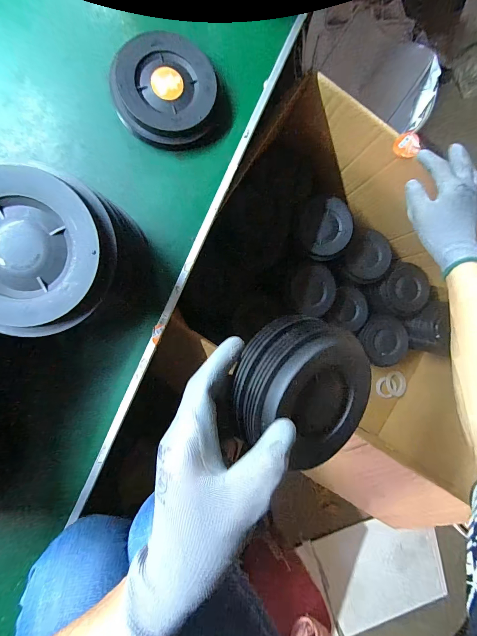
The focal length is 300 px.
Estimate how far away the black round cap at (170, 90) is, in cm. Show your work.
Edge pixels: (163, 31), (163, 147)
Actual size ≈ 13.4 cm
Size in the image = 147 - 31 = 116 px
Depth = focal length × actual size / size in the image = 300 × 13.4 / 116 = 34.7 cm
